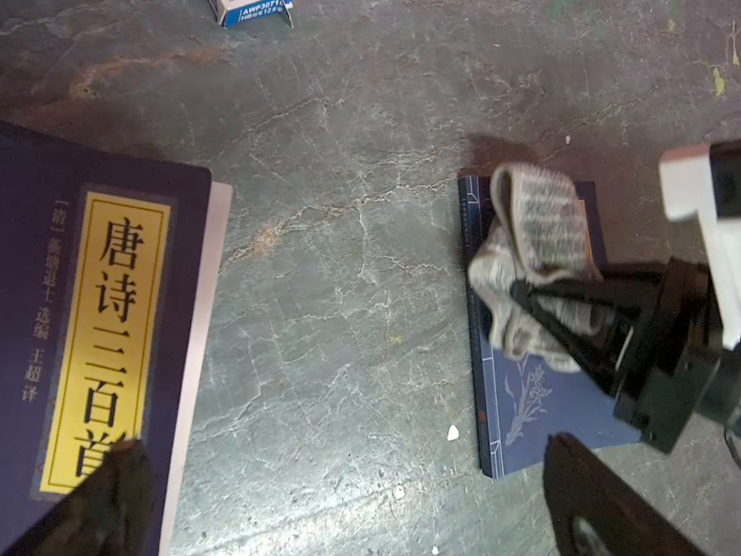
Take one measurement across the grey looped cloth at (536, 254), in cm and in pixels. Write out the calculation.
Actual size ~ 12.0 cm
Opposite edges: (516, 359), (553, 172)
Apparent size = sqrt((553 - 516)**2 + (359 - 172)**2) = 191 px
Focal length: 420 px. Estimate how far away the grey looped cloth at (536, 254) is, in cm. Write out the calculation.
Distance from the camera = focal length * actual size / apparent size = 420 * 12.0 / 191 = 26.4 cm
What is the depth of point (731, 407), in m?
0.212
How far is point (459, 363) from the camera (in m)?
0.282
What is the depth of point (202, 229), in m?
0.131
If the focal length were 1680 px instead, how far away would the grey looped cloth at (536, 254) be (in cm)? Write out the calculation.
Distance from the camera = focal length * actual size / apparent size = 1680 * 12.0 / 191 = 105.5 cm
